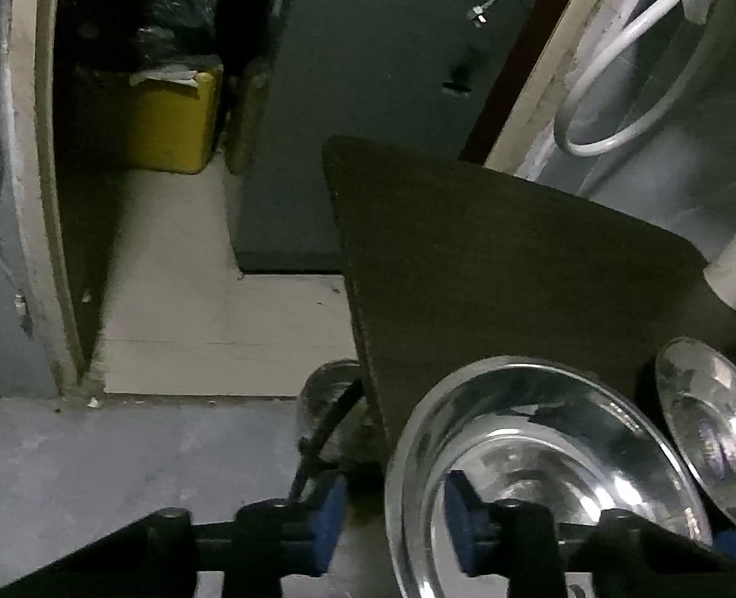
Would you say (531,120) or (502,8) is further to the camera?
(502,8)

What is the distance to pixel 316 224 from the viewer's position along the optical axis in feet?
4.01

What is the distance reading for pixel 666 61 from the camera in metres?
0.54

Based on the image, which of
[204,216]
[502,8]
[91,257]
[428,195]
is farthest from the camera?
[204,216]

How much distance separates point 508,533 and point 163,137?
1.61m

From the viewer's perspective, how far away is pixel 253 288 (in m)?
1.29

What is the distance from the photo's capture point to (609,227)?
445 mm

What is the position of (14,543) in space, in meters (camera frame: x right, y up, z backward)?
(-0.681, -0.425, -0.656)

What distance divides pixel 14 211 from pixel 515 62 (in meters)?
0.81

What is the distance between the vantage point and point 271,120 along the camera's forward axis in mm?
994

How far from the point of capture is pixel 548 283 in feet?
1.08

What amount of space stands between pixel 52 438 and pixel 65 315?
0.27 metres

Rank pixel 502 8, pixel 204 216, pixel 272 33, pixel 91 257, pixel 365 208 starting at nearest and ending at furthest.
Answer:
1. pixel 365 208
2. pixel 502 8
3. pixel 272 33
4. pixel 91 257
5. pixel 204 216

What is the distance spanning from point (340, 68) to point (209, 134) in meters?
0.72

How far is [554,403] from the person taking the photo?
216 millimetres

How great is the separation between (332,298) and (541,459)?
3.806ft

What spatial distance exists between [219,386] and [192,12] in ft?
3.57

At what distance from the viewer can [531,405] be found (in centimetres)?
21.6

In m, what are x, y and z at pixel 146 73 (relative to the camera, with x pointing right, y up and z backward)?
(-0.649, 0.681, -1.230)

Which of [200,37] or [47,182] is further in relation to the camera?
[200,37]

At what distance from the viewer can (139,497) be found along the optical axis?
81.8 centimetres

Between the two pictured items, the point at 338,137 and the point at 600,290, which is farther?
the point at 338,137

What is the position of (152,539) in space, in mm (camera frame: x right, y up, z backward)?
(-41, -43, -77)
